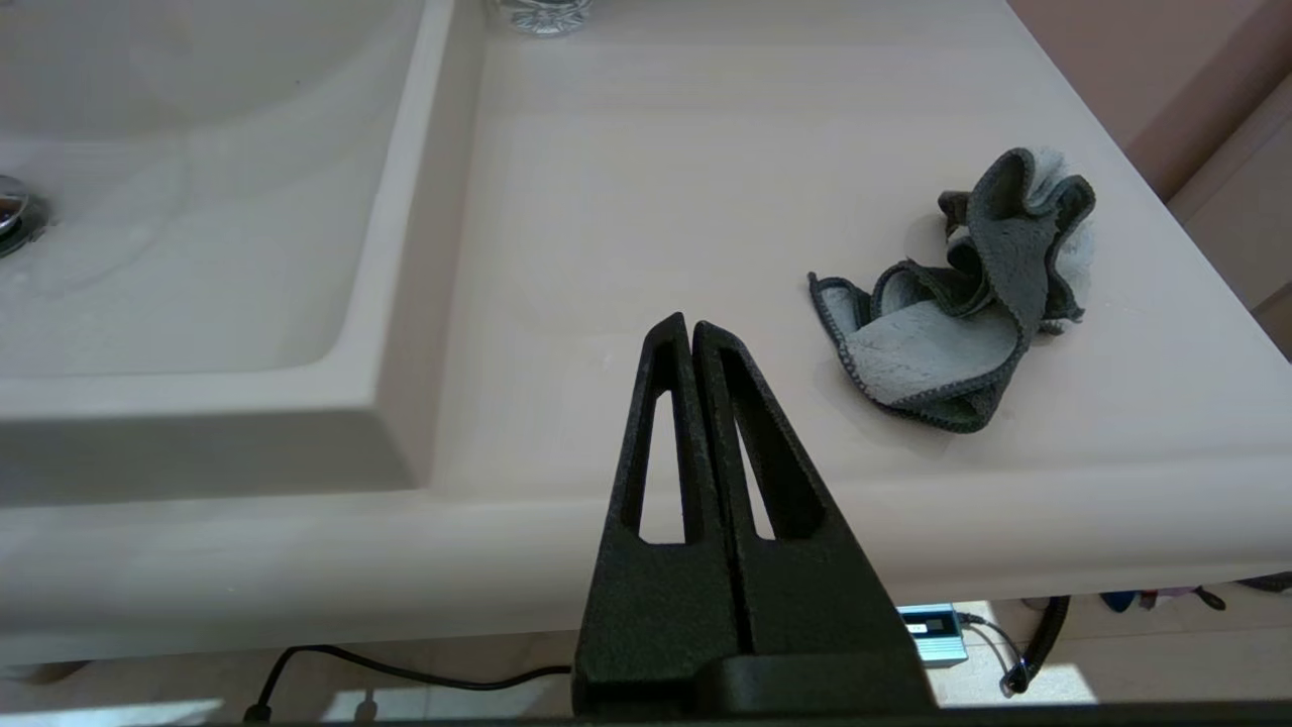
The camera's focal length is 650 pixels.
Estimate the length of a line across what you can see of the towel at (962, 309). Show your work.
Physical size ≈ 12.1 cm
Opposite edges: (850, 379), (1082, 235)
Size in pixels = √((1082 - 850)² + (379 - 235)²) = 273 px
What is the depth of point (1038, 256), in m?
0.254
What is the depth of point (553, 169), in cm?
35.6
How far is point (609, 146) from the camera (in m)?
0.368
